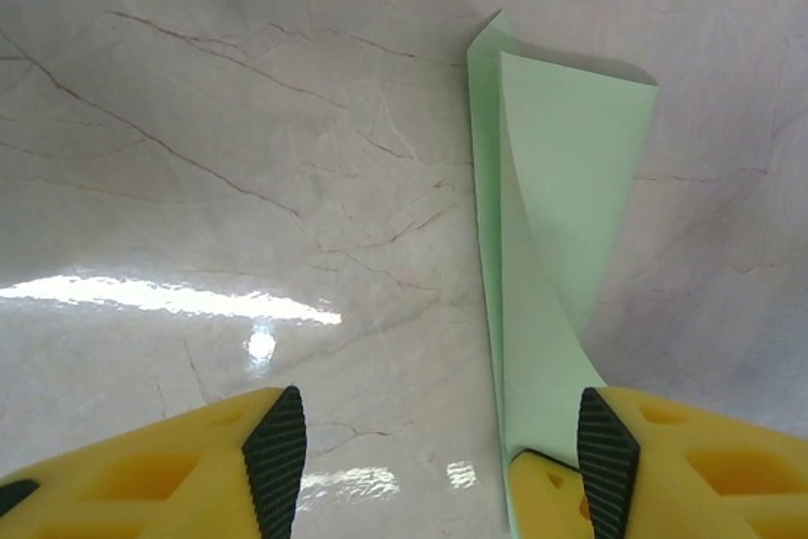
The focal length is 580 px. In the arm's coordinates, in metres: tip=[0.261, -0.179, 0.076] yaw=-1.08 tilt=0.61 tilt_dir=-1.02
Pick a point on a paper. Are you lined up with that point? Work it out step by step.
Paper: pixel (558, 132)
Where the gripper would land if it went straight down: (296, 264)
Gap right in the image: about 0.082 m
Gap up in the image: about 0.020 m
Image right, in the arm's axes = (cos(yaw), sin(yaw)) = (cos(-1.08), sin(-1.08)) = (0.471, -0.882)
Image up, in the arm's axes = (-sin(yaw), cos(yaw)) = (0.882, 0.471)
Move = gap right * image right + gap up * image up = 0.082 * (0.471, -0.882) + 0.020 * (0.882, 0.471) = (0.056, -0.063) m
New position = tip + move = (0.261, -0.179) + (0.056, -0.063) = (0.317, -0.242) m
Distance to move = sqrt(0.056^2 + (-0.063)^2) = 0.084 m
Lined up (within 0.02 m)? 0.084 >= 0.02, so no
